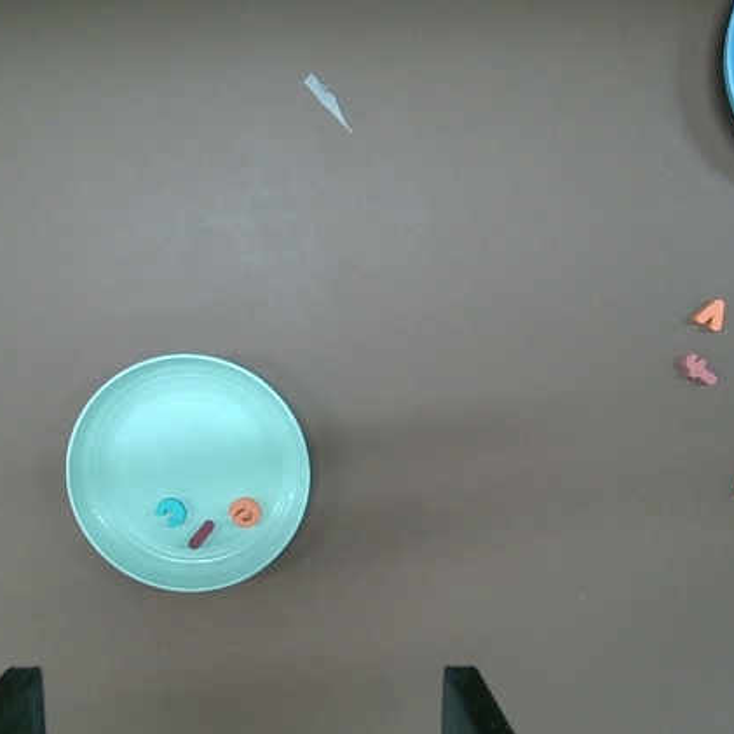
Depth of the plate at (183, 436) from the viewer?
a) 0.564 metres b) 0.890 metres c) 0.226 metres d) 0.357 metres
a
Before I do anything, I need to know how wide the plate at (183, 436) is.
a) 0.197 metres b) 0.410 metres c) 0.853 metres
a
